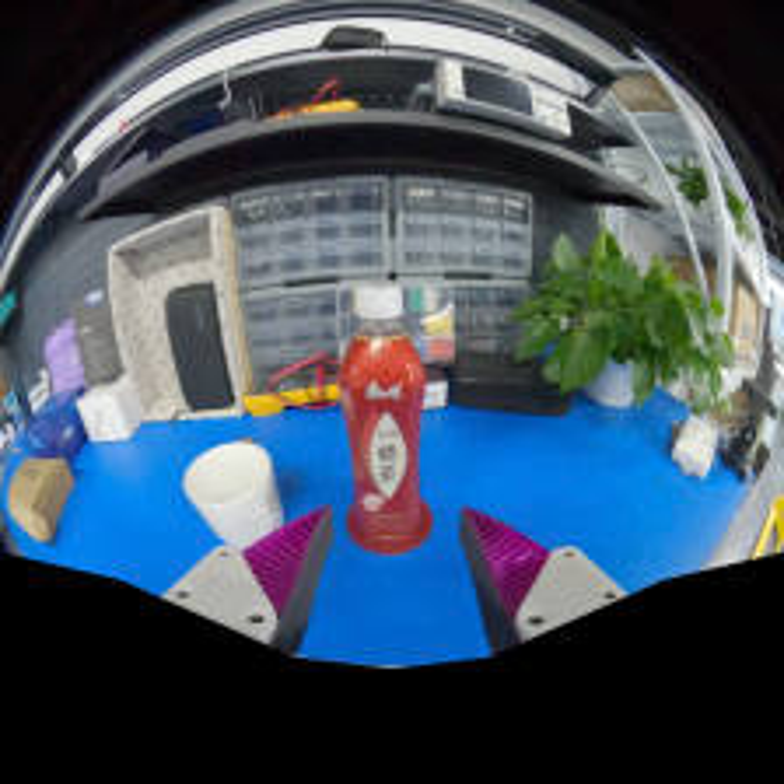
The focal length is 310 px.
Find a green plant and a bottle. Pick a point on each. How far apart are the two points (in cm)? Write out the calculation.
Green plant: at (607, 299), depth ≈ 39.4 cm
Bottle: at (383, 376), depth ≈ 19.6 cm
Difference in the image plane ≈ 38.4 cm
Depth difference = 39.4 − 19.6 = 19.8 cm
Straight-line distance = √(difference in the image plane² + depth difference²) = √(38.4² + 19.8²) = 43.2 cm
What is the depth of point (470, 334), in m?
0.584
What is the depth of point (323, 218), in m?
0.454
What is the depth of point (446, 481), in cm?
35.0
